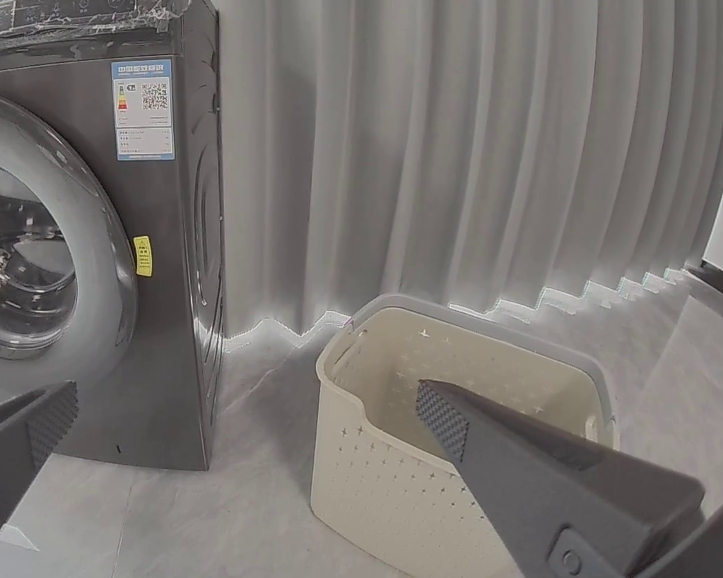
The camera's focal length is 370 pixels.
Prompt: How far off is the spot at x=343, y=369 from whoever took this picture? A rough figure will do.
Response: around 55 cm

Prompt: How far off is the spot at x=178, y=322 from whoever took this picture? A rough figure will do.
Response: around 45 cm

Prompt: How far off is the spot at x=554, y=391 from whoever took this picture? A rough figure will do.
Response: around 59 cm

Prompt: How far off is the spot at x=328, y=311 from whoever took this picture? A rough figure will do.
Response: around 112 cm

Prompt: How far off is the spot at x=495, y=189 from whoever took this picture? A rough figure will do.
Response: around 101 cm

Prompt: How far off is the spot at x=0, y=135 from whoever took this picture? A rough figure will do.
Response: around 26 cm

